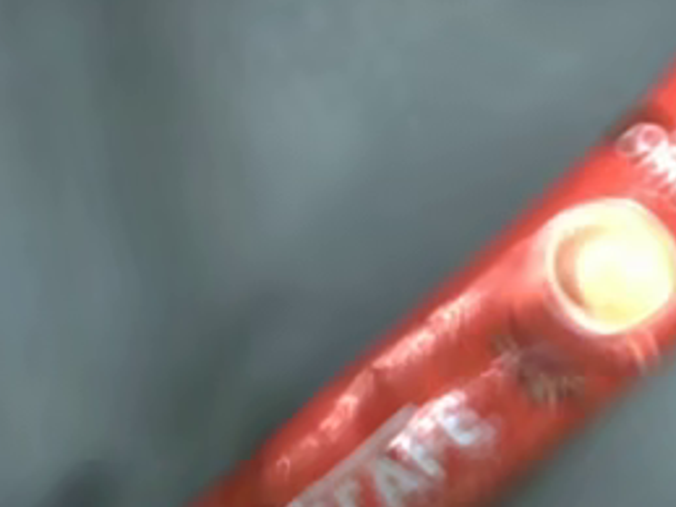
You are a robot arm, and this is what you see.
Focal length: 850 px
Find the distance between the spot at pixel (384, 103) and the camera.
13.2 centimeters

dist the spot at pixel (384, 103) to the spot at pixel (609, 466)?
6.6 centimeters

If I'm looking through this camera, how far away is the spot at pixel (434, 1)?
12.9 centimeters

